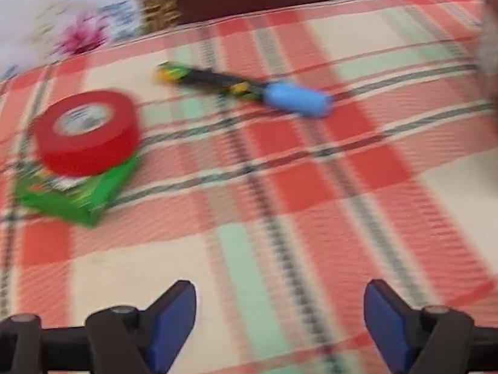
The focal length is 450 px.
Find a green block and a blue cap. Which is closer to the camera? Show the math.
Green block: pixel (80, 200), depth ~ 23.6 cm
Blue cap: pixel (288, 97), depth ~ 30.4 cm
Depths: 23.6 < 30.4
Answer: green block
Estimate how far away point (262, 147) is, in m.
0.29
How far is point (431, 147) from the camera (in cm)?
27.6
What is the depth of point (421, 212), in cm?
24.0
